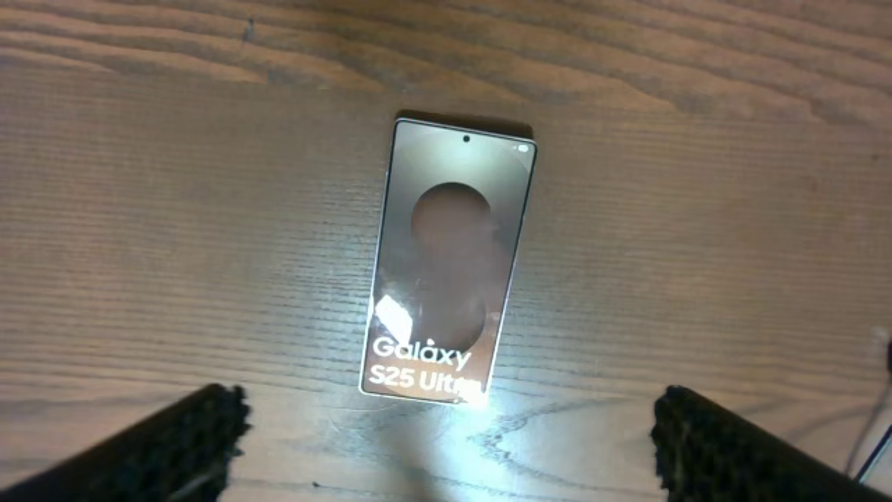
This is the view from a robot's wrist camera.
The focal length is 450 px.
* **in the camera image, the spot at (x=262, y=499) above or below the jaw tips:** Below.
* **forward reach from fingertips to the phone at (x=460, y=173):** 0.162 metres.
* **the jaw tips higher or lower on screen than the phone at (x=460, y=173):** Lower.
